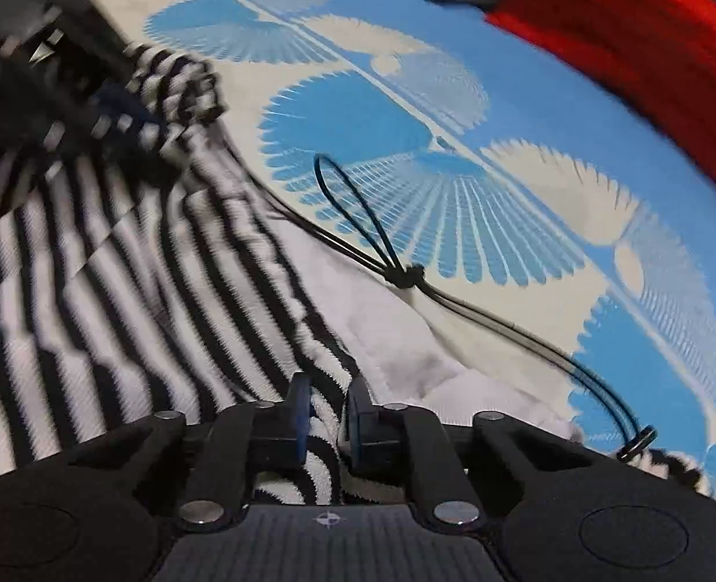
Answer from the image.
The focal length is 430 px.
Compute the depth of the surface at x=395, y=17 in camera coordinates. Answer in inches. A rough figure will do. ~20 inches
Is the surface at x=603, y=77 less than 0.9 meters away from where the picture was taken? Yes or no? yes
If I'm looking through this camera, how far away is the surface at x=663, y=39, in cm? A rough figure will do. ~44 centimeters
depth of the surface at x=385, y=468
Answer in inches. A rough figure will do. ~4 inches
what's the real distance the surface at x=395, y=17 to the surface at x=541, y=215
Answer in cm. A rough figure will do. ~40 centimeters
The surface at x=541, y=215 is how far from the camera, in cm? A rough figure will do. ~29 centimeters
